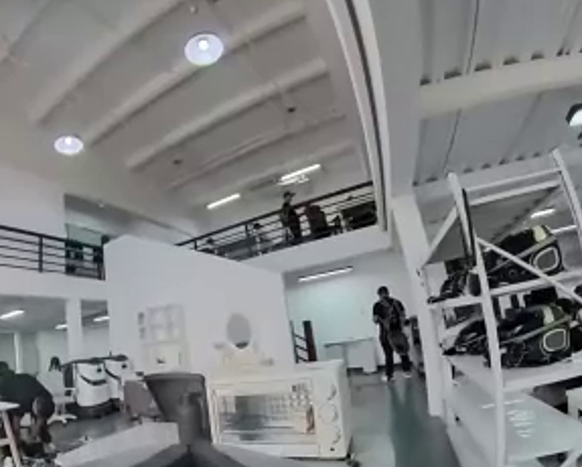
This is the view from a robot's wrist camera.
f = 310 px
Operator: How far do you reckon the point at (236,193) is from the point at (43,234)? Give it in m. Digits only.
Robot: 5.69
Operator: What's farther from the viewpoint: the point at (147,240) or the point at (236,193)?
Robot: point at (236,193)
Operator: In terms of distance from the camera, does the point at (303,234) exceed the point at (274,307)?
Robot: Yes
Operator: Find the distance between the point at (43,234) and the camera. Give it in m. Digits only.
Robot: 4.75
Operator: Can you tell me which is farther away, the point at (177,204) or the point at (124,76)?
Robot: point at (177,204)
